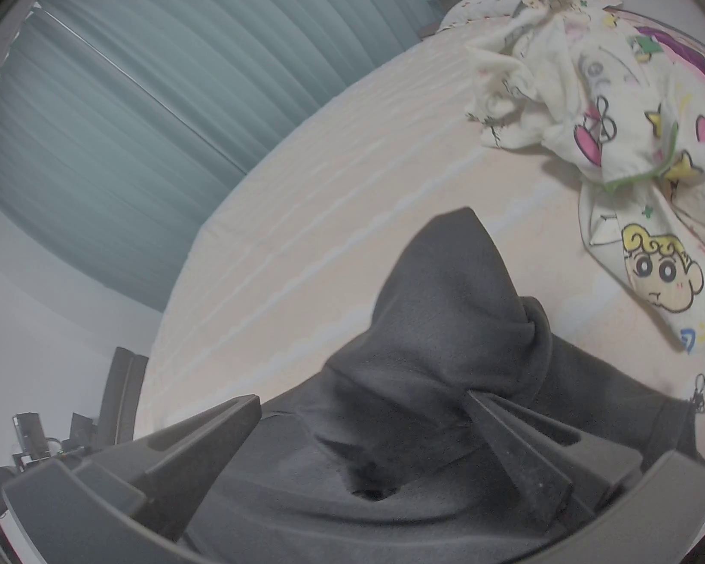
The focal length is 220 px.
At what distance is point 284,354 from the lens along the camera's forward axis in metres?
0.19

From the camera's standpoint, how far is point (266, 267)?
290 mm

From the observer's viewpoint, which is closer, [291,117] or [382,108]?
[382,108]

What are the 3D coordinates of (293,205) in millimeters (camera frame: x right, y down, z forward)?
(-95, -124, 344)

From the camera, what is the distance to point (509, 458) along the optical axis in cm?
5.1

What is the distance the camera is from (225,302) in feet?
1.06

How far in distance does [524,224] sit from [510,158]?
2.96 inches

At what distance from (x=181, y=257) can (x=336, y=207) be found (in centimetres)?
184.3

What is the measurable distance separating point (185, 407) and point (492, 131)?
506mm

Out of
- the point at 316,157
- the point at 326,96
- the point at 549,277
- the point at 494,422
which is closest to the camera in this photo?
the point at 494,422

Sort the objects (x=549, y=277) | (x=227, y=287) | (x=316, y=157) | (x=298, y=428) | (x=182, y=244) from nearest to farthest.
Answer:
(x=549, y=277), (x=298, y=428), (x=227, y=287), (x=316, y=157), (x=182, y=244)

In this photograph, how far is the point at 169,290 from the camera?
5.524ft

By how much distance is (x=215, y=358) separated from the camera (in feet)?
0.86

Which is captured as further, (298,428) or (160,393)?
(160,393)

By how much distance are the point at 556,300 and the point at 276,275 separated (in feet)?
0.86

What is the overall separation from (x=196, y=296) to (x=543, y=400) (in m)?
0.59

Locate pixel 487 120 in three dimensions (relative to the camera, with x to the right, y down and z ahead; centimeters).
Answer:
(11.9, -14.3, 15.2)

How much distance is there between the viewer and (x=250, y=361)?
212 millimetres

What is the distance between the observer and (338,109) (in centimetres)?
58.2

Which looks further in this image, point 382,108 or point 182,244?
point 182,244

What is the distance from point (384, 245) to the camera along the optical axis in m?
0.18

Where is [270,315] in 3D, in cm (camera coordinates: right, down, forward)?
(-8.8, 3.6, 22.9)

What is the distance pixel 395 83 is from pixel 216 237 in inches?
25.75
